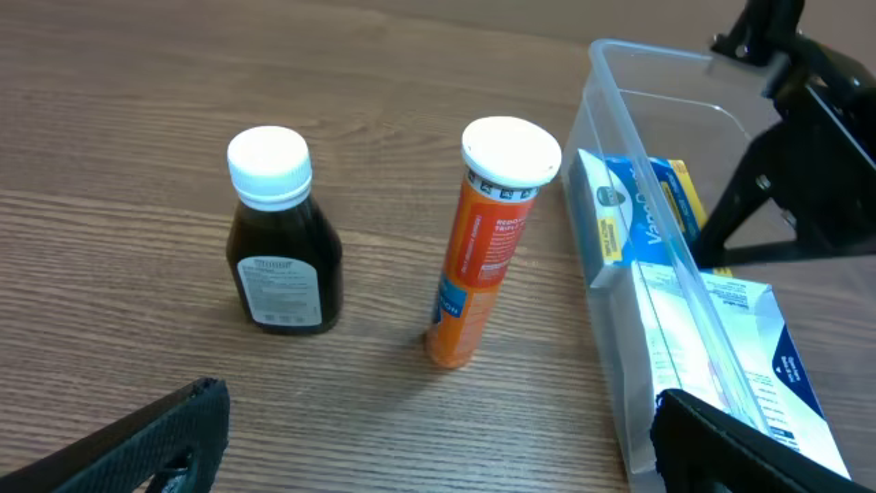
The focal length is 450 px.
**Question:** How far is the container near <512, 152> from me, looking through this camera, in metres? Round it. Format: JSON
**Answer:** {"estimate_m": 0.14}

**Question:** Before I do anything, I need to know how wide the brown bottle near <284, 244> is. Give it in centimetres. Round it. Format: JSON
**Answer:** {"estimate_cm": 4}

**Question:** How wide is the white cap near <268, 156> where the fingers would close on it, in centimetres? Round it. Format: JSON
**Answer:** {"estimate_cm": 3}

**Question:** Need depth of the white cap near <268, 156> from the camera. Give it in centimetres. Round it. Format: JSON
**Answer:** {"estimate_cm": 16}

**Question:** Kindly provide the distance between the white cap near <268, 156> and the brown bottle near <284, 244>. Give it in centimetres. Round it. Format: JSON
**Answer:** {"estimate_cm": 4}

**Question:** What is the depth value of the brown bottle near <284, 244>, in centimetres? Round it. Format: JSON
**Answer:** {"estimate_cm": 19}

